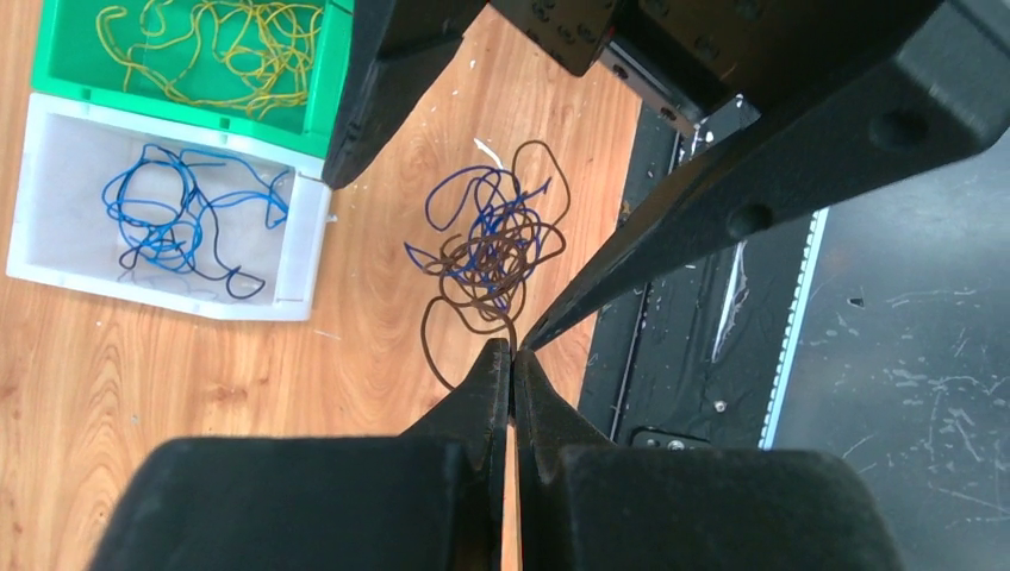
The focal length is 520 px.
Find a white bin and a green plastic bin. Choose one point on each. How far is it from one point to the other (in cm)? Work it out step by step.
White bin: at (86, 139), depth ≈ 35.3 cm
Green plastic bin: at (79, 74), depth ≈ 33.9 cm
Offset in the image plane ≈ 4.0 cm
Depth offset = 35.3 - 33.9 = 1.4 cm
Total distance = sqrt(offset in the image plane^2 + depth offset^2) = sqrt(4.0^2 + 1.4^2) = 4.2 cm
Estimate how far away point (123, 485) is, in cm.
42.4
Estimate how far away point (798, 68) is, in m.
0.101
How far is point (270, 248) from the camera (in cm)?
40.6
